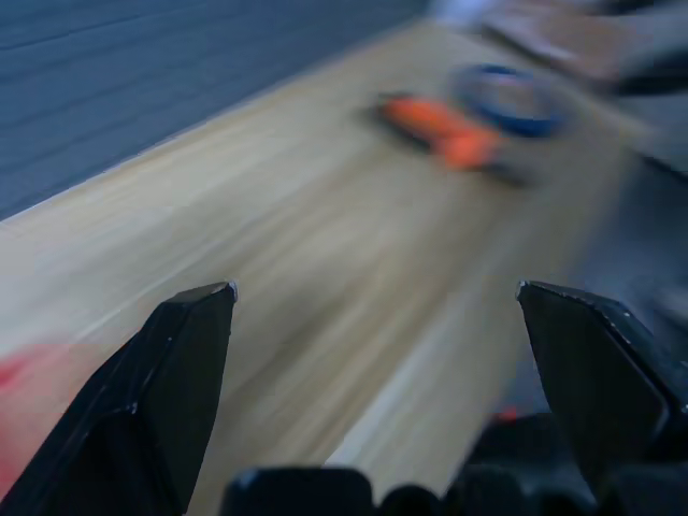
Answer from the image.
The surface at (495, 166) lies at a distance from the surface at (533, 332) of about 28.1 cm.
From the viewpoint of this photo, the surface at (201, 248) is 25.6 cm away.
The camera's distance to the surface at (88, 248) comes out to 24.2 cm.
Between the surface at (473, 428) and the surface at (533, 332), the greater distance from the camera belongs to the surface at (473, 428).
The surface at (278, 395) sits 21.8 cm from the camera.
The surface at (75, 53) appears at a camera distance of 22.1 cm.
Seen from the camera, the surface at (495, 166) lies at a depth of 35.0 cm.
